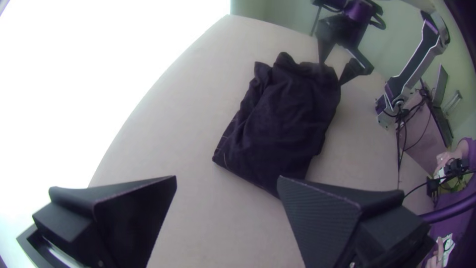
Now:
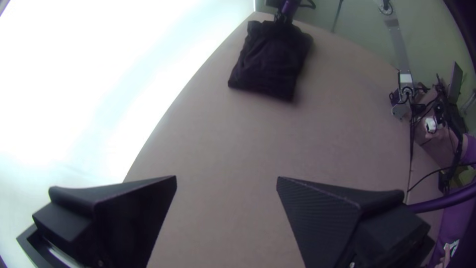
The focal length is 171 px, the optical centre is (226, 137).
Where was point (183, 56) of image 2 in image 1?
[145, 61]
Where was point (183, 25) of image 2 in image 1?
[147, 27]
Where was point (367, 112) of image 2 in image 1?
[351, 122]
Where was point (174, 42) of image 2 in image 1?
[136, 46]
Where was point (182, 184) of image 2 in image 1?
hidden
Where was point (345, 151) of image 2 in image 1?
[328, 168]
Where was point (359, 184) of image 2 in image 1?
hidden
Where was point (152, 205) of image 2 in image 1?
on the gripper
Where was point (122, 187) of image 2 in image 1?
on the gripper
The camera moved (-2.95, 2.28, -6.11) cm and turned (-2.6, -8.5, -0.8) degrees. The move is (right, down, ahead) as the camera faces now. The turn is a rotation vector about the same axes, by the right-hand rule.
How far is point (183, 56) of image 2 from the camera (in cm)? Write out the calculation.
In image 1: (145, 61)
Lens distortion: too large to triangulate
Depth by eye ≈ 55.9 cm
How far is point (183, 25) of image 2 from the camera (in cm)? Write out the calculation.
In image 1: (147, 27)
Lens distortion: too large to triangulate
Depth by eye ≈ 48.3 cm
